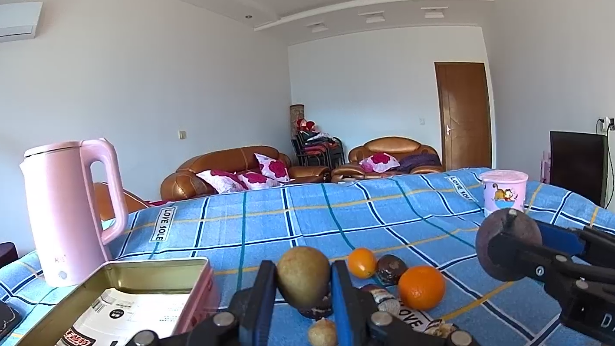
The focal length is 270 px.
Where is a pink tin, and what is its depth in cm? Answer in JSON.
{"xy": [504, 187], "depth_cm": 36.7}
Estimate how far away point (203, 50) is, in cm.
276.2
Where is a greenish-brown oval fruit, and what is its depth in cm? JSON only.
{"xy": [301, 268], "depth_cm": 10.9}
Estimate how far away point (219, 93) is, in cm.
308.7
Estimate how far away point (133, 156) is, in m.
2.115
